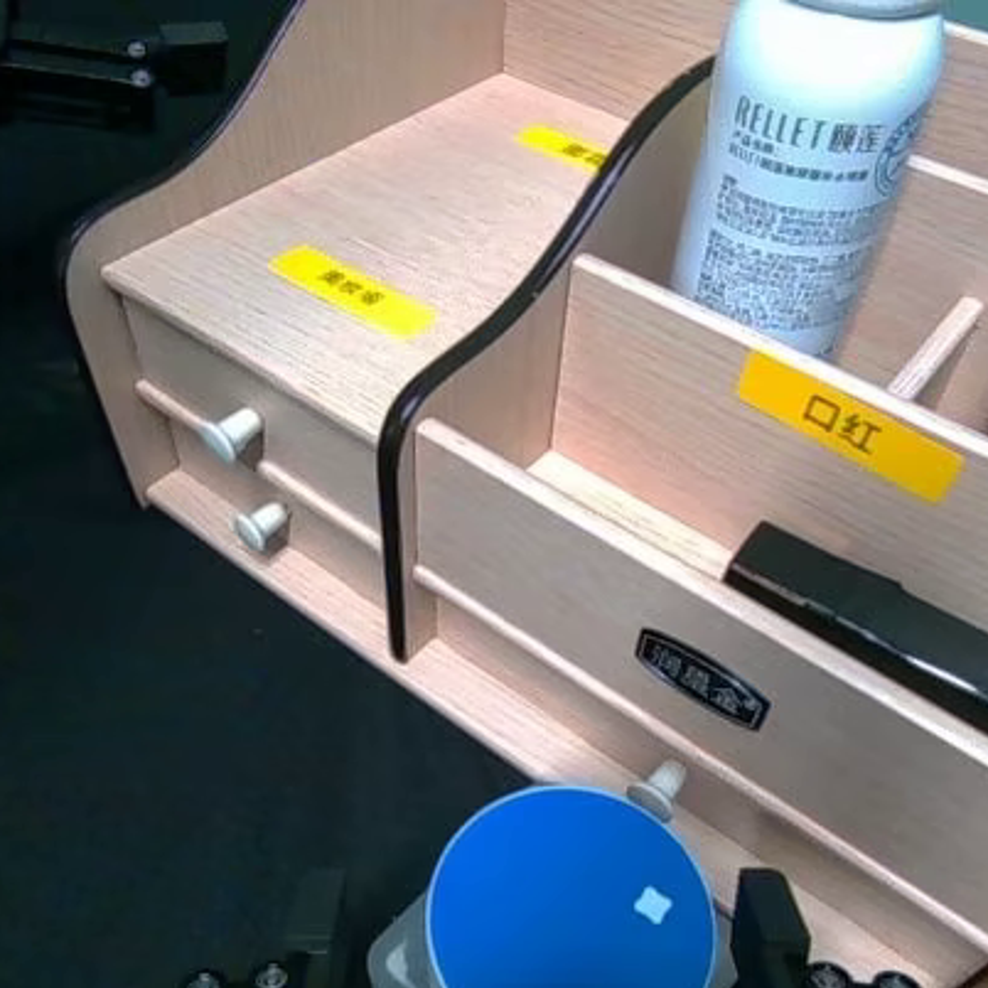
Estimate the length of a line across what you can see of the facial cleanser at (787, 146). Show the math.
Real size ≈ 4.3 cm
Edge pixels: (706, 117), (900, 188)
Size in pixels = √((900 - 706)² + (188 - 117)²) = 207 px
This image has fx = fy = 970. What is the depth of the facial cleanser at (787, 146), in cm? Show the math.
Distance = focal length · real size / size in pixels = 970 · 4.3 / 207 = 20.1 cm
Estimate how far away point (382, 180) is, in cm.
28.9
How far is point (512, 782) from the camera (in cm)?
25.4
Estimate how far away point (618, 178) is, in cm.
22.5
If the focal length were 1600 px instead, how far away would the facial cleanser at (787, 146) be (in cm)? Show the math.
Distance = focal length · real size / size in pixels = 1600 · 4.3 / 207 = 33.2 cm
